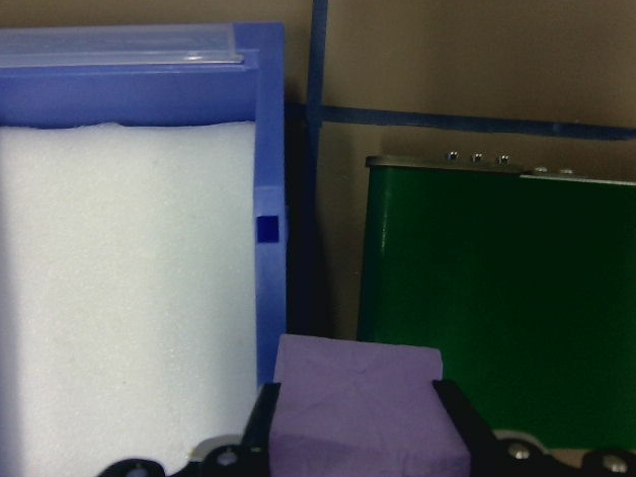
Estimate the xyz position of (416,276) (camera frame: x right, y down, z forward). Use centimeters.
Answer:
(5.3, 2.1, 25.0)

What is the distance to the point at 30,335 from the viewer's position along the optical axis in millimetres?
280

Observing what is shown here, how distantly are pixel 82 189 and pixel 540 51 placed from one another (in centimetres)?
30.5

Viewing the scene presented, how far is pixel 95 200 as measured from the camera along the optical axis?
0.277 meters

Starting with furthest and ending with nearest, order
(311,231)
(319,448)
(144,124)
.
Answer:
(311,231) > (144,124) > (319,448)

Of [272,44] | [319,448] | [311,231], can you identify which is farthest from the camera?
[311,231]

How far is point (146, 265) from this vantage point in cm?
28.1

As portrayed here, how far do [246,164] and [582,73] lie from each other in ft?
0.768

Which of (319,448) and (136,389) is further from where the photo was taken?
(136,389)

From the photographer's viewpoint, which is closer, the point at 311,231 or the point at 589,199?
the point at 589,199

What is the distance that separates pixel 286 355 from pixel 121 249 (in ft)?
0.533

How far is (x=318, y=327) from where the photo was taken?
0.322 metres

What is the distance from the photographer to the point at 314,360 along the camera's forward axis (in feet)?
0.524

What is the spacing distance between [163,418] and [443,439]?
21.6cm

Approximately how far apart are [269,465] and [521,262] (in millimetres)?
189

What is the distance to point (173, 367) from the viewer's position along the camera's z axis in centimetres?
28.6

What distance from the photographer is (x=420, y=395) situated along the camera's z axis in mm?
142

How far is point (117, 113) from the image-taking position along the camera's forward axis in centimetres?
27.0

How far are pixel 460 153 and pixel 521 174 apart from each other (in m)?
0.073

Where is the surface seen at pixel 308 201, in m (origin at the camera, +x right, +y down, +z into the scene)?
(-0.006, -0.025, 0.315)

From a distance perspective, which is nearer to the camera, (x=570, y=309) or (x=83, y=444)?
(x=570, y=309)

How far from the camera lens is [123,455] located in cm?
28.7

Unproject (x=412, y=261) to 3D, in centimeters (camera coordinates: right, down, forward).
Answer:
(5.1, 1.2, 25.0)
